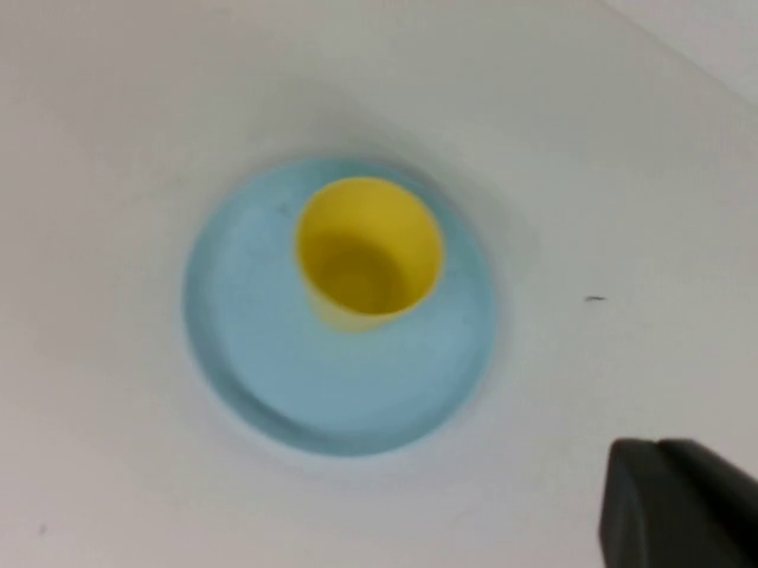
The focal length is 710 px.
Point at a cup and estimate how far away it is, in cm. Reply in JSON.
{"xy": [370, 245], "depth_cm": 44.9}
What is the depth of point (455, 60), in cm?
49.4
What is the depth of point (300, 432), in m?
0.425
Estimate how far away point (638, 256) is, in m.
0.481
